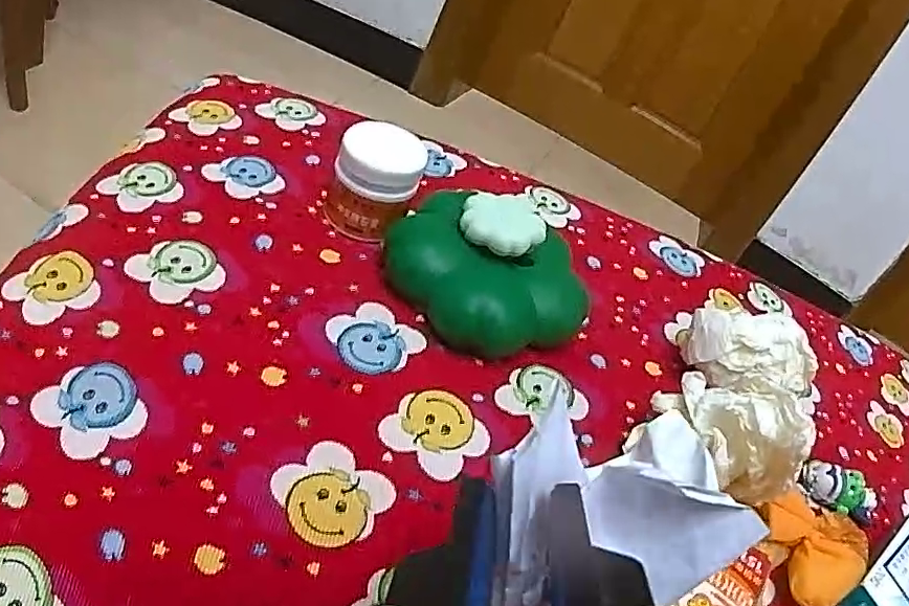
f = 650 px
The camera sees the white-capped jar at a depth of 26.6cm.
